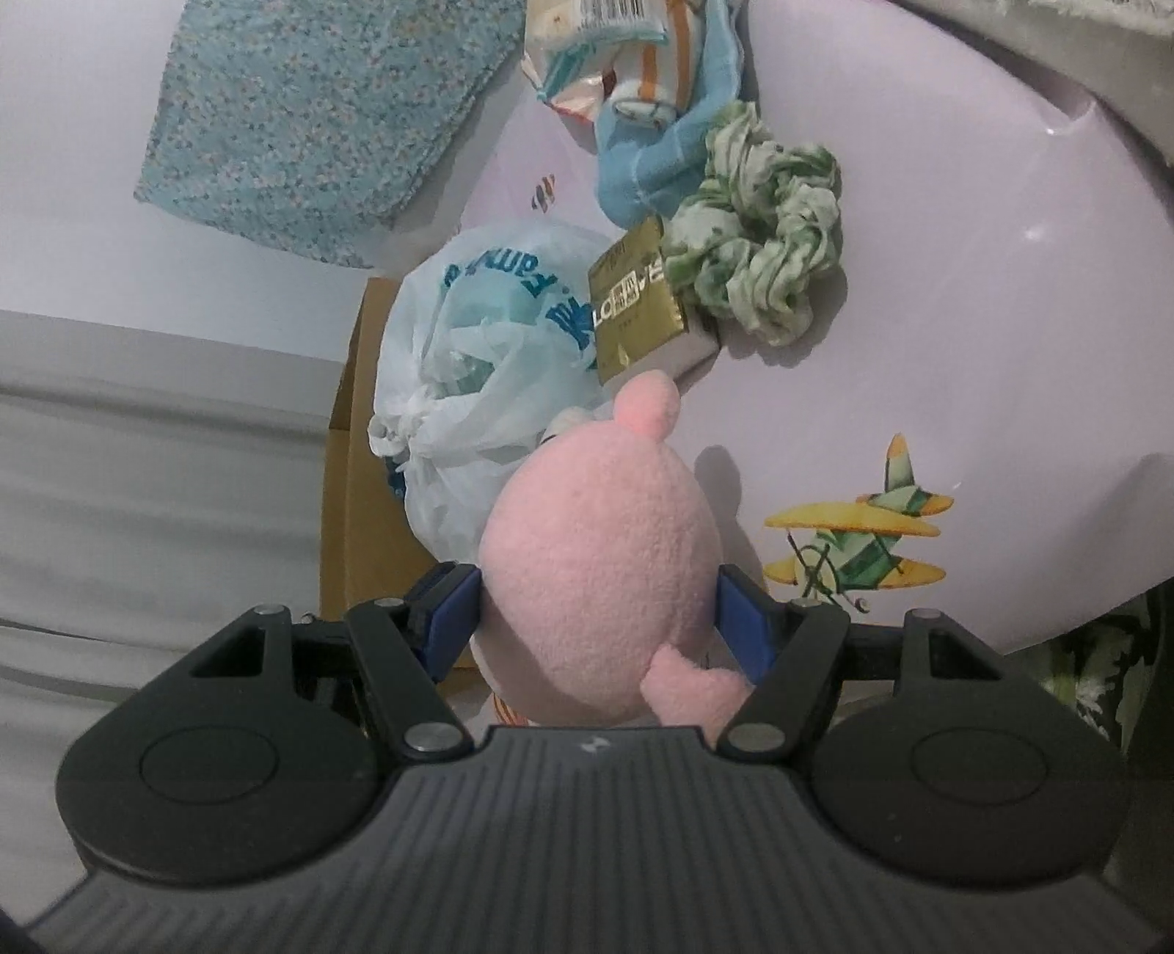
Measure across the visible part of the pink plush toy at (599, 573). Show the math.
Real size ≈ 5.9 cm
Opposite edges: (482, 599), (719, 548)
Size in the image = √((719 − 482)² + (599 − 548)²) = 242 px
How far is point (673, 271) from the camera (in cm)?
20.8
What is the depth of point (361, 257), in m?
1.962
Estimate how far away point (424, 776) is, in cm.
5.0
